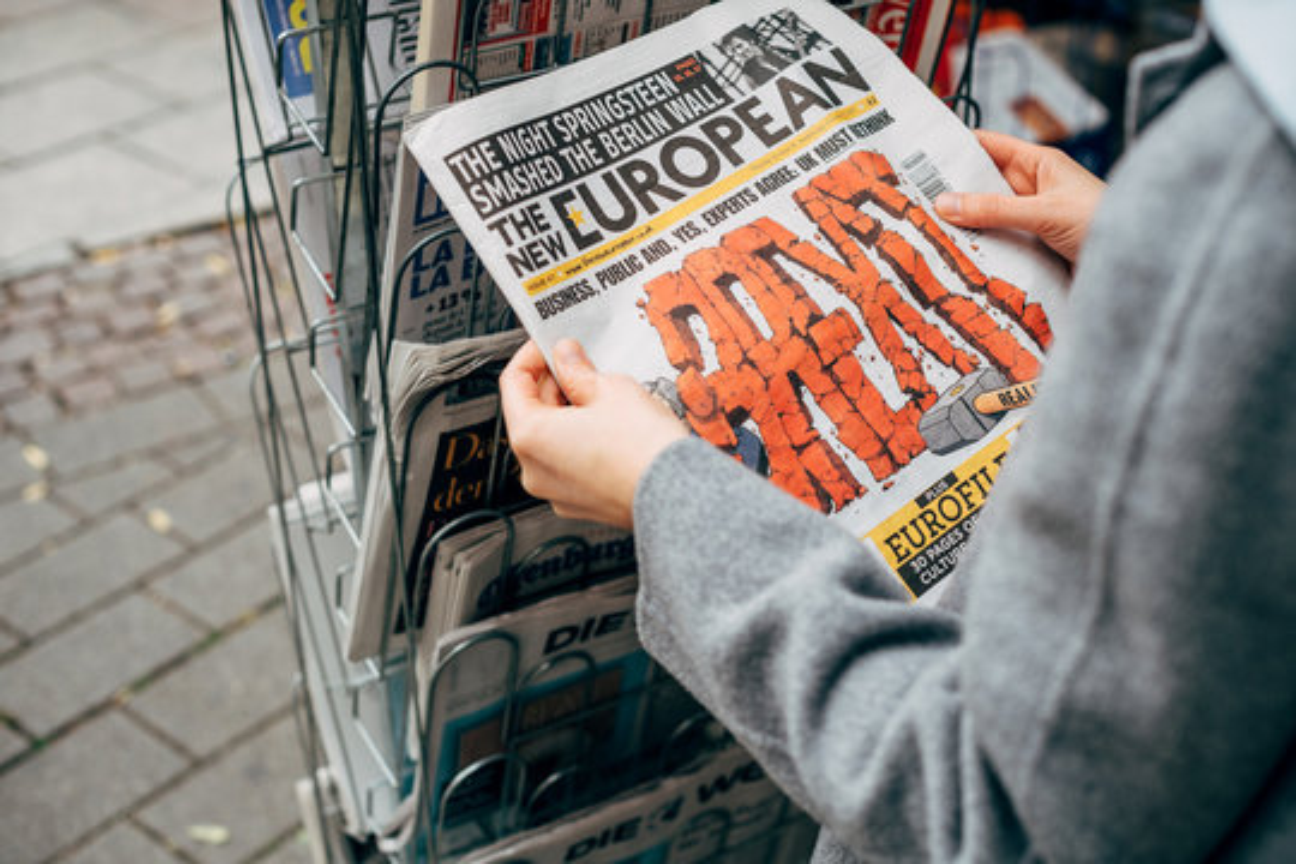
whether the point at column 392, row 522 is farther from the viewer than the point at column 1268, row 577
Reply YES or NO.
YES
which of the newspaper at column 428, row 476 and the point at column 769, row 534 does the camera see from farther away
the newspaper at column 428, row 476
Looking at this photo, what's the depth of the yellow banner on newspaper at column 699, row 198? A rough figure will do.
1016 mm
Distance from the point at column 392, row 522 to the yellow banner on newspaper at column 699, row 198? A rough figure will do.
299 mm
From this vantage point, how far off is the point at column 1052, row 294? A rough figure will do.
1066 mm
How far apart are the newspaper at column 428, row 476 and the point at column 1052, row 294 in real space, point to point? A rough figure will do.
426 mm
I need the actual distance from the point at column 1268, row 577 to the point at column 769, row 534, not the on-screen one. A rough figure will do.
245 mm
